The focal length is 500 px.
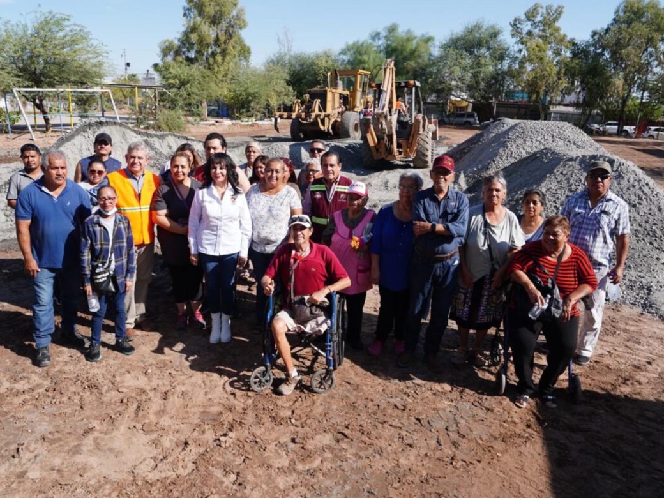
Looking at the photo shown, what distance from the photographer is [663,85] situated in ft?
115

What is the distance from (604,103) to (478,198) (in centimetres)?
3503

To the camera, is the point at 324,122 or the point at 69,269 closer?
the point at 69,269

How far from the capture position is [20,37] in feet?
79.6

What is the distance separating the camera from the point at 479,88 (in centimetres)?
4114

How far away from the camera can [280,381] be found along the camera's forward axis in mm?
4167

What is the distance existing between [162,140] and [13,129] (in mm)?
16327

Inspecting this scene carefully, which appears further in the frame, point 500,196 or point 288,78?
point 288,78

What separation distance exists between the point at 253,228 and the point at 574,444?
3.08 meters

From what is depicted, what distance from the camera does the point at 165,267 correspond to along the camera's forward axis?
6.91m

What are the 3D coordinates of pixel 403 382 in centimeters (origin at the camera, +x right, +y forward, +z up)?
(61, 425, -114)

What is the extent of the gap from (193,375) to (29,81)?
26649mm

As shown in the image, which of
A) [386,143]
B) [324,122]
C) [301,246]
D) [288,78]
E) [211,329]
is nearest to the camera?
[301,246]

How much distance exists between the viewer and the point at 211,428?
3.54m

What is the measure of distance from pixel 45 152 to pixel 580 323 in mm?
13284

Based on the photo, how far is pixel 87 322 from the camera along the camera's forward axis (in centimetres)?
514

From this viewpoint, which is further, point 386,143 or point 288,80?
point 288,80

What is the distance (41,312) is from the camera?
424 centimetres

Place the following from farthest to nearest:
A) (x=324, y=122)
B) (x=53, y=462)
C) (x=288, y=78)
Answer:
(x=288, y=78) → (x=324, y=122) → (x=53, y=462)

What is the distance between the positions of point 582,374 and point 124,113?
153 feet

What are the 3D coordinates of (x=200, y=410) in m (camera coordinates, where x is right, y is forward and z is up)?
(-1.00, 3.75, -1.23)

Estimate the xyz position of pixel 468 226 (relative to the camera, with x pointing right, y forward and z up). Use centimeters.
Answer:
(114, 418, 19)

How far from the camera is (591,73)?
37.6 m
